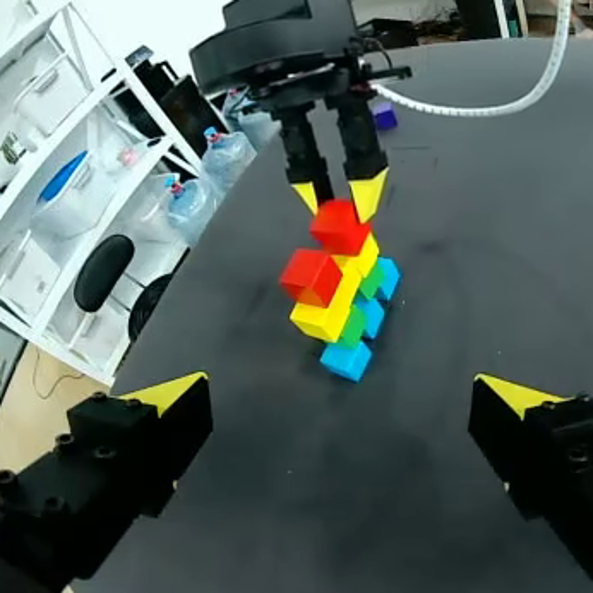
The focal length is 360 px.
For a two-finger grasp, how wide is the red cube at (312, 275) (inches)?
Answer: About 1.5 inches
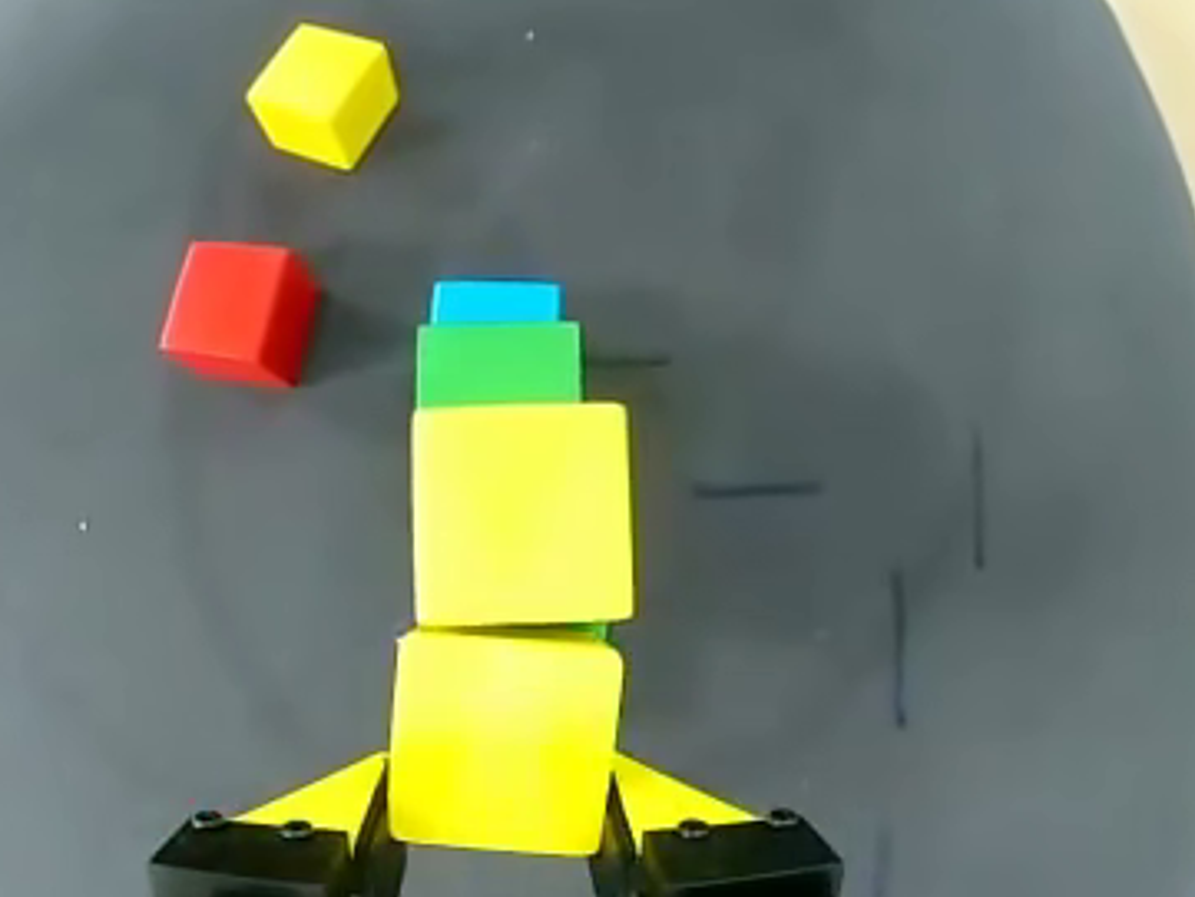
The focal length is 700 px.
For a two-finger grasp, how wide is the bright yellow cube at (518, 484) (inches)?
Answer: About 1.2 inches
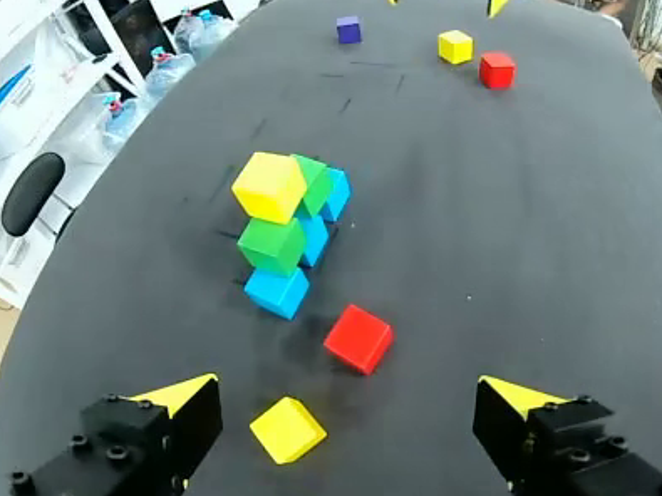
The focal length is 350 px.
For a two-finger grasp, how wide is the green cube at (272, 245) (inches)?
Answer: About 1.2 inches
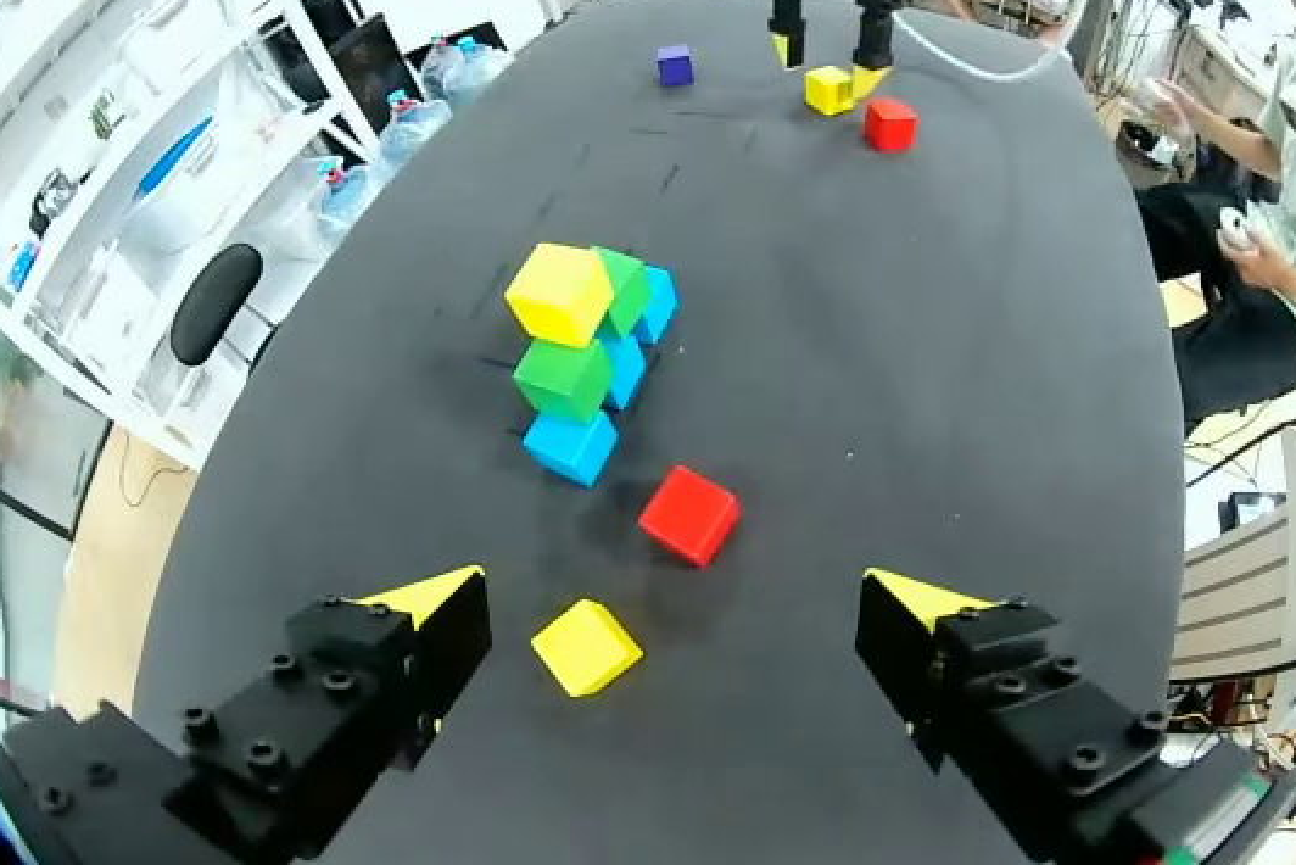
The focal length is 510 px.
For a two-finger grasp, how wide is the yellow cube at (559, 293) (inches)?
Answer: About 1.5 inches
